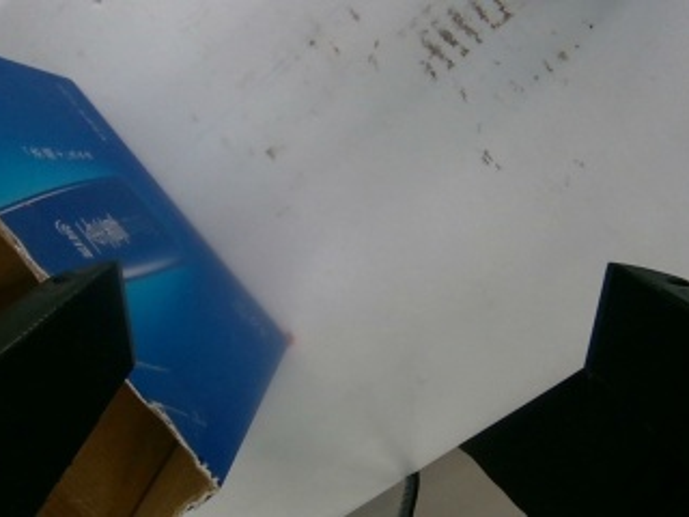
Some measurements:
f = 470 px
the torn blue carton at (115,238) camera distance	23.4 centimeters
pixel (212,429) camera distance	20.6 centimeters
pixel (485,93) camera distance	30.7 centimeters
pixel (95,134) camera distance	29.1 centimeters
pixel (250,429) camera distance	36.8 centimeters
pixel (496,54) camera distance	30.2 centimeters
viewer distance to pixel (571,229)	32.4 centimeters
